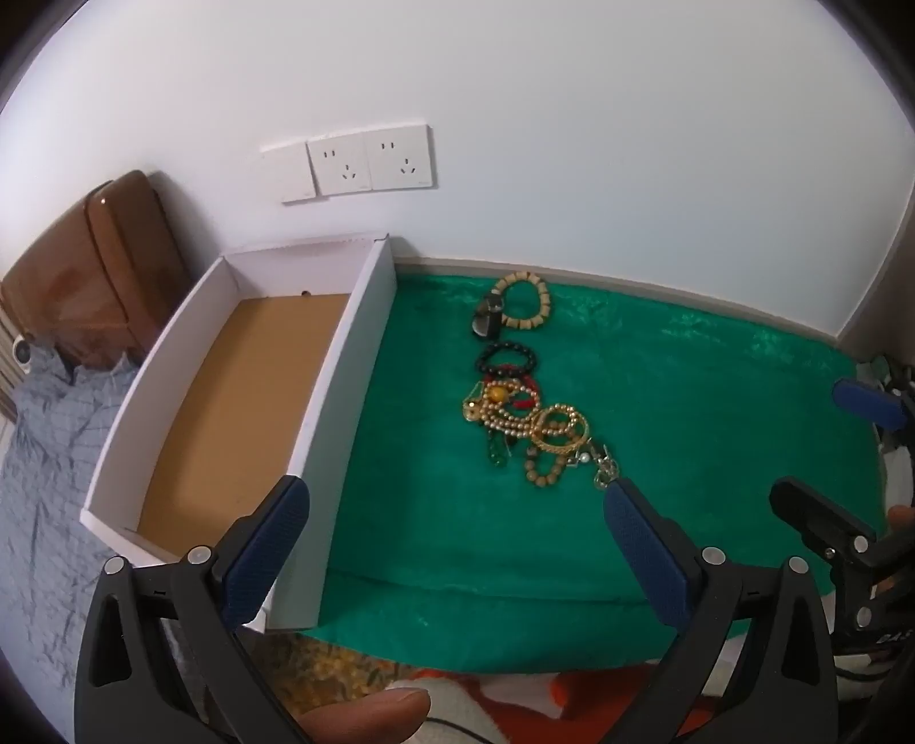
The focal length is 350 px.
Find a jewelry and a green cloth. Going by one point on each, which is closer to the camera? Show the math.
Jewelry: pixel (497, 370), depth: about 43.7 cm
Green cloth: pixel (462, 566), depth: about 31.0 cm
Compare the depths: 31.0 < 43.7
Closer: green cloth
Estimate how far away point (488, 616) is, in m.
0.280
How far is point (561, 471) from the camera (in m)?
0.365
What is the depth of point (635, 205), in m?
0.394
